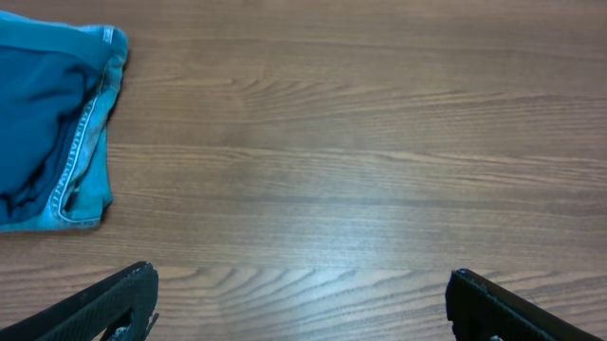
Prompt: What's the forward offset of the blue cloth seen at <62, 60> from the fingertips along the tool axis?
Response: 11.9 in

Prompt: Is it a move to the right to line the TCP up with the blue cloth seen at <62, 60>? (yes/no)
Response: no

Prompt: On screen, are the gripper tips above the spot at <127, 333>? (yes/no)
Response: yes

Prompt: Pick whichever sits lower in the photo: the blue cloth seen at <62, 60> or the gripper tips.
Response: the gripper tips

